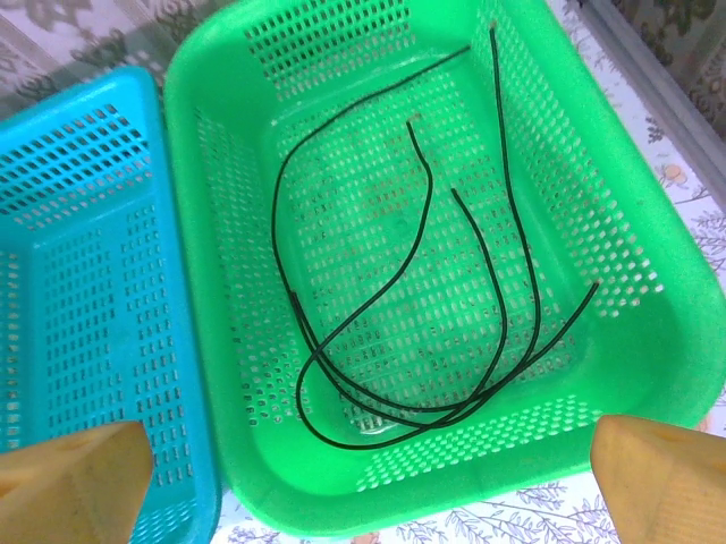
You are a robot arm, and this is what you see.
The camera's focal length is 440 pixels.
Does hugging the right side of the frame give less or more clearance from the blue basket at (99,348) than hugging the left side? more
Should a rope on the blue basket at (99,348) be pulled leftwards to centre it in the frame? no
